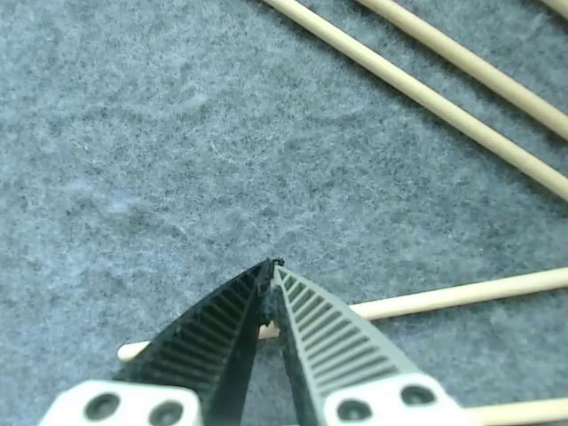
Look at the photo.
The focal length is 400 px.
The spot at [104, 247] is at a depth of 140 mm.
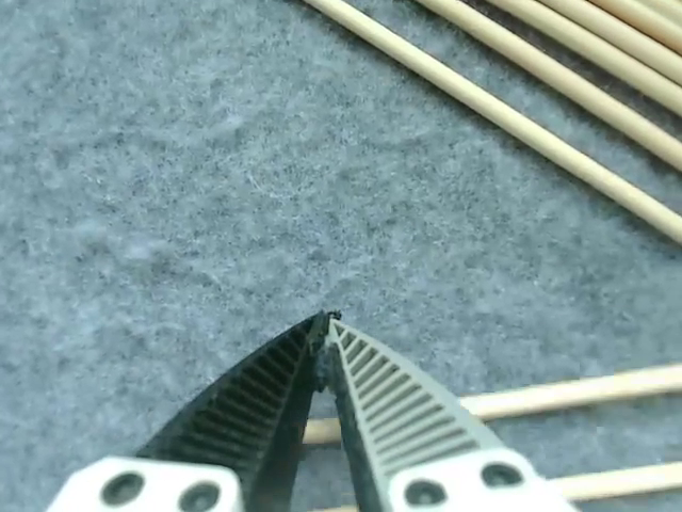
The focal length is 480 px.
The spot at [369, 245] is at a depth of 134 mm.
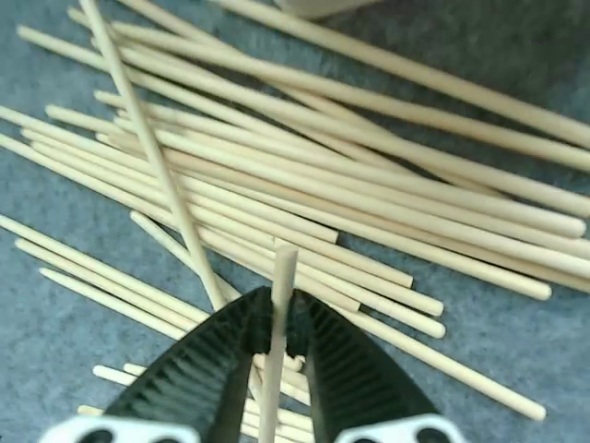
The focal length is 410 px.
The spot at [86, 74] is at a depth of 193 mm.
